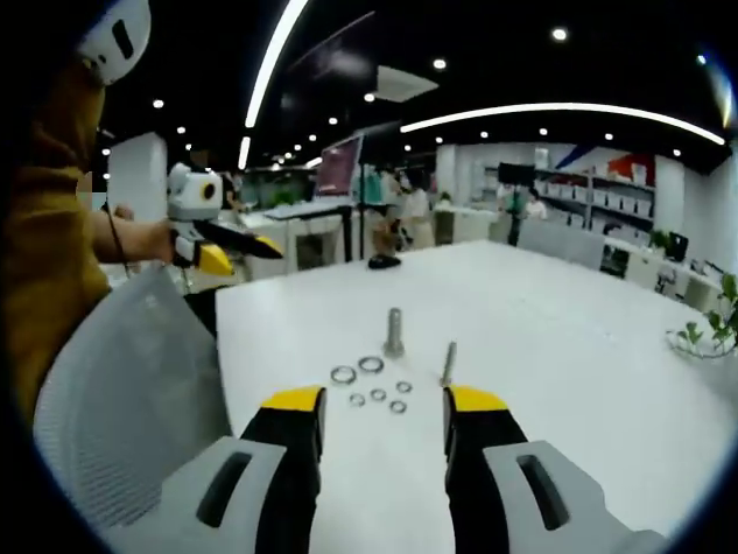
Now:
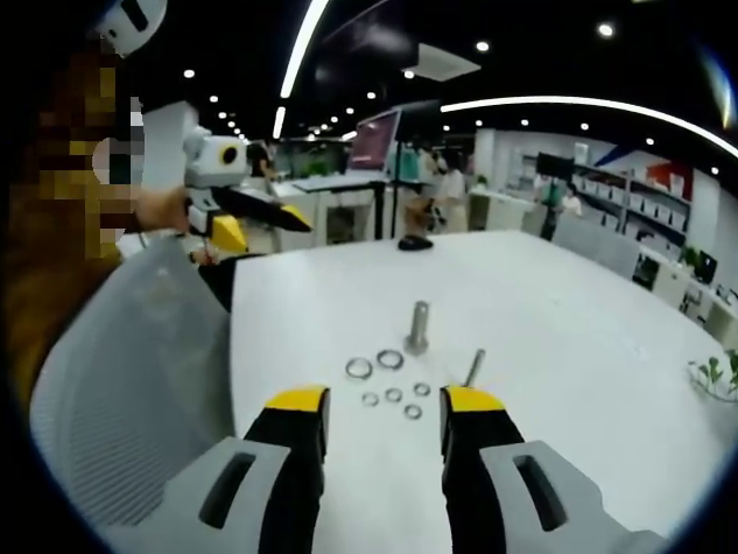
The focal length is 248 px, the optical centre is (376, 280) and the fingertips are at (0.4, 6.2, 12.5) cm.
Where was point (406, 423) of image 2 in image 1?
[392, 417]
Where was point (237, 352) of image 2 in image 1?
[227, 370]
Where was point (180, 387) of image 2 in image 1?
[169, 416]
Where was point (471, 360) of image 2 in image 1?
[445, 356]
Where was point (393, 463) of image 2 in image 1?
[385, 455]
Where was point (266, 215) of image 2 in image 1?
[243, 245]
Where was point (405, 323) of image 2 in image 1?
[381, 331]
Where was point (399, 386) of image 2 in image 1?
[382, 386]
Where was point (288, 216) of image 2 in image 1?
[262, 246]
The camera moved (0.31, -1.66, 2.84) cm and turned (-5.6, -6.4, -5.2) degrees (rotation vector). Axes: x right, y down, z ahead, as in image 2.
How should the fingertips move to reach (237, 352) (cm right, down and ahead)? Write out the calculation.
In image 1: (227, 370)
Lens distortion: too large to triangulate
Depth ≈ 27.7 cm
Right of the camera ≈ -18.1 cm
Down from the camera ≈ 9.4 cm
Offset = (right, down, depth) − fingertips = (-18.1, 9.4, 27.7) − (0.4, 6.2, 12.5) = (-18.5, 3.2, 15.2) cm
Would closing now pinch that exact spot? no
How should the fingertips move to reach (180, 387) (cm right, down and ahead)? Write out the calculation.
In image 1: (169, 416)
Lens distortion: too large to triangulate
Depth ≈ 18.1 cm
Right of the camera ≈ -20.6 cm
Down from the camera ≈ 11.3 cm
Offset = (right, down, depth) − fingertips = (-20.6, 11.3, 18.1) − (0.4, 6.2, 12.5) = (-21.0, 5.1, 5.6) cm
Would closing now pinch that exact spot? no
